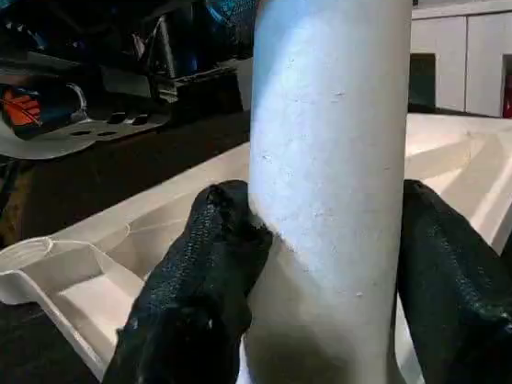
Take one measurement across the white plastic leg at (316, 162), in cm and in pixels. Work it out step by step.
Physical size ≈ 3.9 cm
Edge pixels: (250, 159), (404, 166)
Size in pixels = √((404 - 250)² + (166 - 159)²) = 154 px
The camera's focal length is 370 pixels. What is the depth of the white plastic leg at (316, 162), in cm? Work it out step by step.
Depth = focal length · physical size / size in pixels = 370 · 3.9 / 154 = 9.4 cm
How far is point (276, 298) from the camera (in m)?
0.088
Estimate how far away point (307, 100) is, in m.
0.086
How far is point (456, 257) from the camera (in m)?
0.076
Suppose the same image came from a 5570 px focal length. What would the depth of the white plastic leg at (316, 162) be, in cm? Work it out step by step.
Depth = focal length · physical size / size in pixels = 5570 · 3.9 / 154 = 141.1 cm
